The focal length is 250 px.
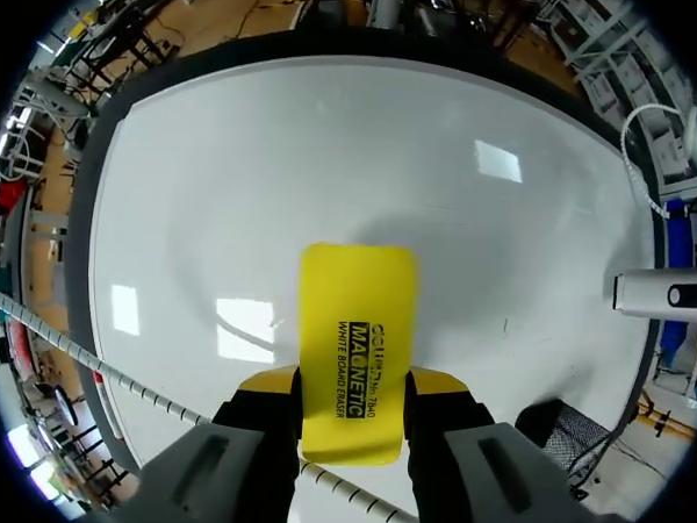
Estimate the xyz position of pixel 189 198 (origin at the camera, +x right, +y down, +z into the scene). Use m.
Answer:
(-0.136, -0.054, 0.173)

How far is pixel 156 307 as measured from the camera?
0.559ft

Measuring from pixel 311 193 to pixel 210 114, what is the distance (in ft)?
0.455

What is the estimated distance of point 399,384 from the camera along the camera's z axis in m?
0.090

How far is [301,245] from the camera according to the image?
6.73 inches

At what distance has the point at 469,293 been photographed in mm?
169

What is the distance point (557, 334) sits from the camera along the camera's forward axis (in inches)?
6.56

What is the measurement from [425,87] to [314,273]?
0.195 metres

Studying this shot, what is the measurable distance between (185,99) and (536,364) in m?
0.446

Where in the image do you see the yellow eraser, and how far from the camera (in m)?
(357, 328), 0.092 m

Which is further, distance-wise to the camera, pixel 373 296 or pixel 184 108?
pixel 184 108

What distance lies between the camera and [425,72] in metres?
0.171

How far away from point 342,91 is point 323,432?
236mm

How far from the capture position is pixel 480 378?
167 mm

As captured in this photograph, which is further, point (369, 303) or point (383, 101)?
point (383, 101)

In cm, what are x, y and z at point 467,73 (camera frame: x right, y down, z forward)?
(11.8, -19.0, 17.0)

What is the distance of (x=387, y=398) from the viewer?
0.293 feet
